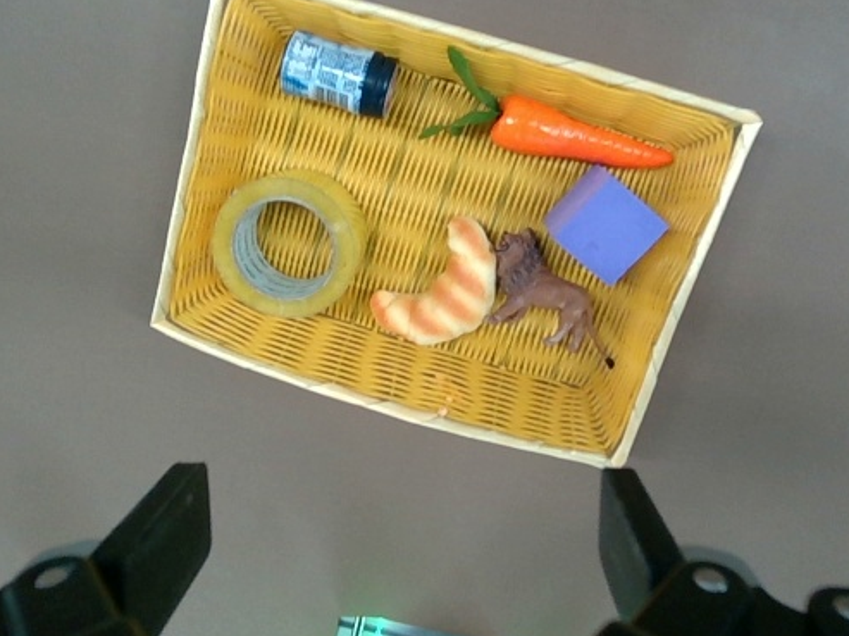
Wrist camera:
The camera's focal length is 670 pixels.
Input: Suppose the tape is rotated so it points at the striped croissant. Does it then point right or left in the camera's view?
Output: right
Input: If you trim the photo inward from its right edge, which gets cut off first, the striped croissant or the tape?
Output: the striped croissant
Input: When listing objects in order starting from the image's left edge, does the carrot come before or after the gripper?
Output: after
